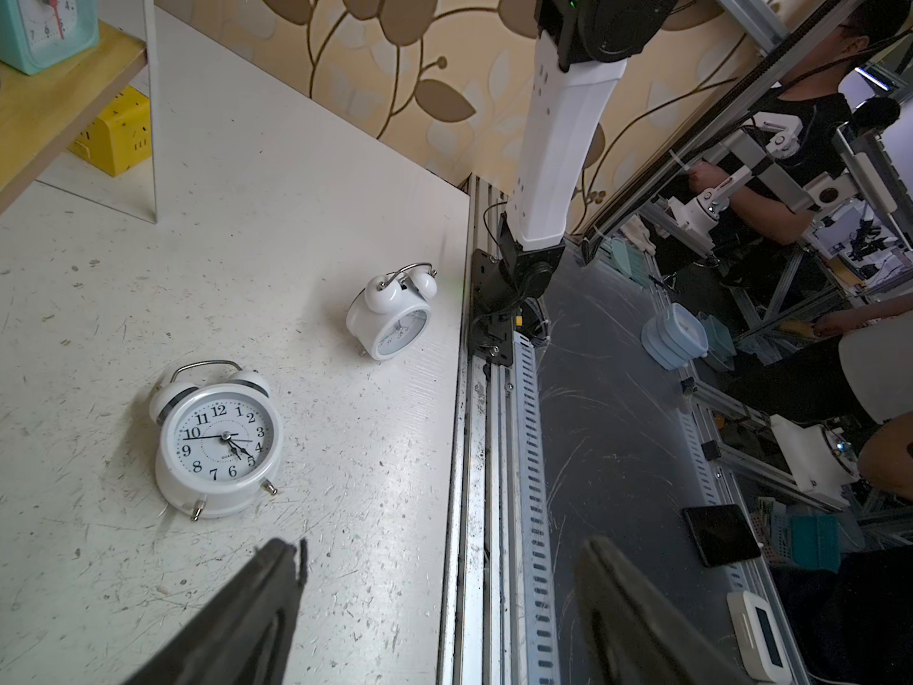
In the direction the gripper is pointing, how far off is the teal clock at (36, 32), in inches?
8
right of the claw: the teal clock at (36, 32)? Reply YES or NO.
NO
